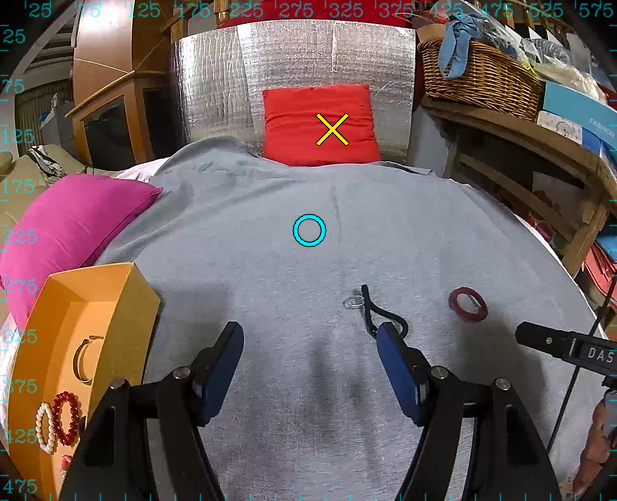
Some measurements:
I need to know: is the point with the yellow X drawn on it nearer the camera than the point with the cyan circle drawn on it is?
no
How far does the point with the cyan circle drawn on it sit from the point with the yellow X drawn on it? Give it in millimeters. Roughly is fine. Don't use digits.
five hundred fifty millimetres
